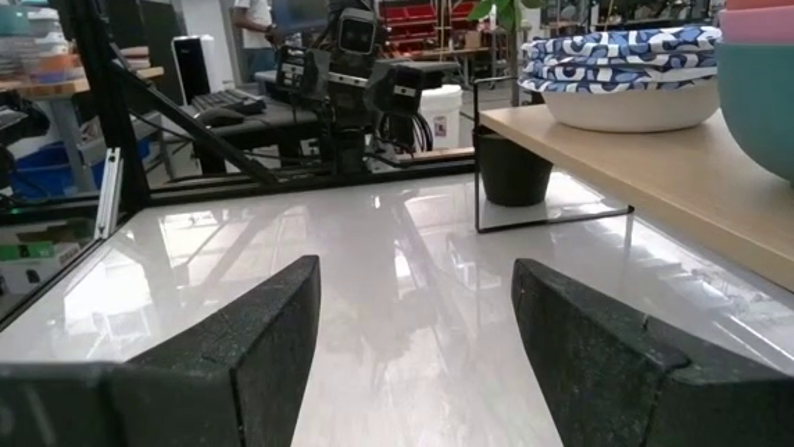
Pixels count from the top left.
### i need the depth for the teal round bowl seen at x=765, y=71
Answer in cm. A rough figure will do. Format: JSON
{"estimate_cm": 20}

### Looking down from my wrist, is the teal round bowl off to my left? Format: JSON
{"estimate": false}

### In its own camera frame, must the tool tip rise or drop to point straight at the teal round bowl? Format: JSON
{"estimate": "up"}

